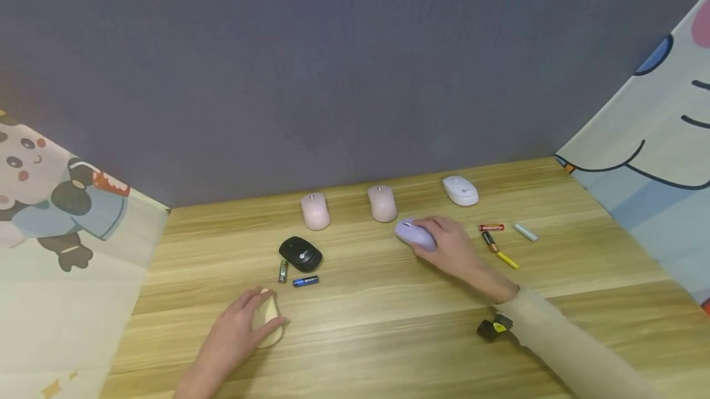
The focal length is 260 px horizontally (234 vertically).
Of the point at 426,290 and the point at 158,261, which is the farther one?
the point at 158,261

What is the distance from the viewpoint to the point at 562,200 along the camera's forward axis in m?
0.592

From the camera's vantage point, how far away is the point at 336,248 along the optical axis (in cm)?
54.9

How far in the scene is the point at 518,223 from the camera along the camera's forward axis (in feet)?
1.809

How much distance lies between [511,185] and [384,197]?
319mm

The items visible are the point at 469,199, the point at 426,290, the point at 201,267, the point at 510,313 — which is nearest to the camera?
the point at 510,313

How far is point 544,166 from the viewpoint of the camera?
67.2 cm

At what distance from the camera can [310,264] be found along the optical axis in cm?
52.0

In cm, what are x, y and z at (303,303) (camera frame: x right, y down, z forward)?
(-9.0, 21.4, 47.9)

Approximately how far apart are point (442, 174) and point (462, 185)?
0.276 feet

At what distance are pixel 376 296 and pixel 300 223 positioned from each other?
0.253m

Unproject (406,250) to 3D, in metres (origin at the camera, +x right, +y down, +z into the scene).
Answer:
(0.111, 0.116, 0.532)

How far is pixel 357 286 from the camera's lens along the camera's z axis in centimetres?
49.0

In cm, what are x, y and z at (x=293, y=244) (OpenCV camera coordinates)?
(-12.3, 10.4, 53.9)

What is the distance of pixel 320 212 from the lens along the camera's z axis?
594 millimetres

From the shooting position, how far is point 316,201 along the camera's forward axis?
0.607m

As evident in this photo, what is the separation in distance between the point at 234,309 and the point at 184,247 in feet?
0.823

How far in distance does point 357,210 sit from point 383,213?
0.067 metres

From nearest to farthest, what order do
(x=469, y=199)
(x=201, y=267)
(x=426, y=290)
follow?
(x=426, y=290) < (x=201, y=267) < (x=469, y=199)

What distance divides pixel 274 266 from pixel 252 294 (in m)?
0.087

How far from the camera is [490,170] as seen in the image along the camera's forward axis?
67.8 centimetres

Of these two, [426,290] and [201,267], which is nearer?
[426,290]

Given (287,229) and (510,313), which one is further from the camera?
(287,229)
